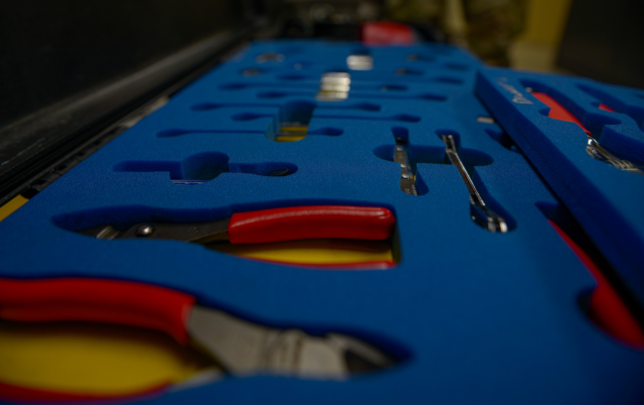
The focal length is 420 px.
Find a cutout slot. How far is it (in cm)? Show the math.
Location: (205, 167)
Endpoints: (114, 167), (297, 168)
Size in pixels = sqrt((297 - 114)**2 + (168 - 167)**2) = 183 px
True size ~ 13.6 cm
Distance = focal length * true size / size in pixels = 420 * 13.6 / 183 = 31.2 cm
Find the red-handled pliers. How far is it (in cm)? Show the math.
Location: (268, 226)
Endpoints: (80, 231), (394, 221)
Size in pixels = sqrt((394 - 80)**2 + (231 - 221)**2) = 314 px
True size ~ 18.4 cm
Distance = focal length * true size / size in pixels = 420 * 18.4 / 314 = 24.6 cm
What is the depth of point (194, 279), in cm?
20.1
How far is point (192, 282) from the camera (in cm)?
19.9
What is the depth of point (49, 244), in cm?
22.4
